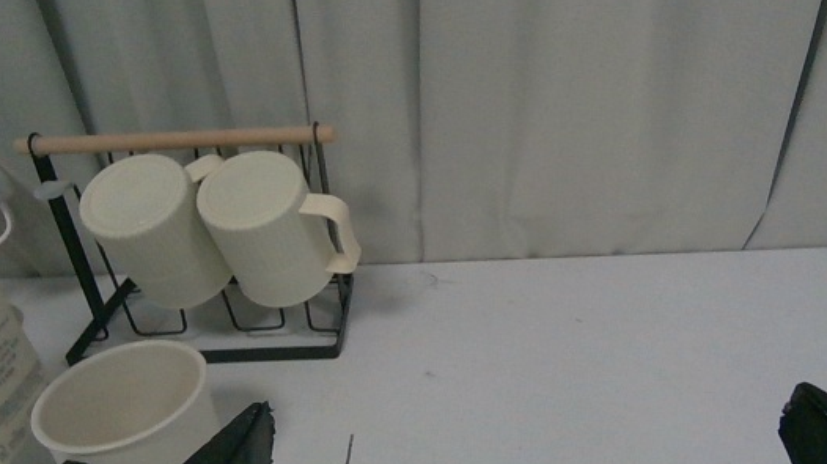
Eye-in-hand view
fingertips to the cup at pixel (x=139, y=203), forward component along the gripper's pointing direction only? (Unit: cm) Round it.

Roughly 31 centimetres

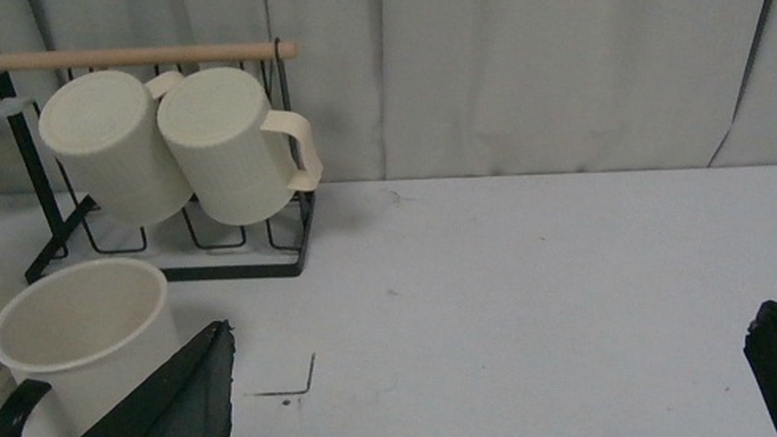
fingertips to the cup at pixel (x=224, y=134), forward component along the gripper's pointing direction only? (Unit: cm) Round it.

Roughly 30 centimetres

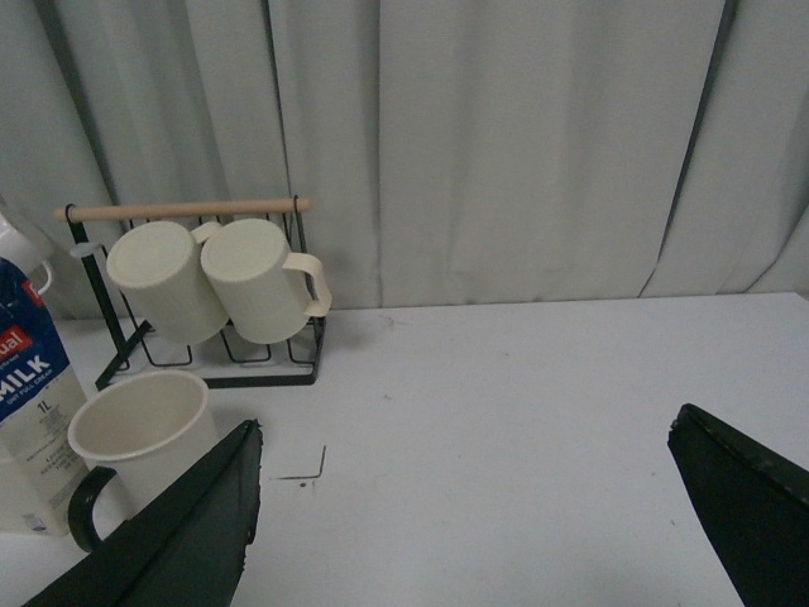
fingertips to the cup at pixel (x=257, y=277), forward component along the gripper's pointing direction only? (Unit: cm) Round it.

Roughly 30 centimetres

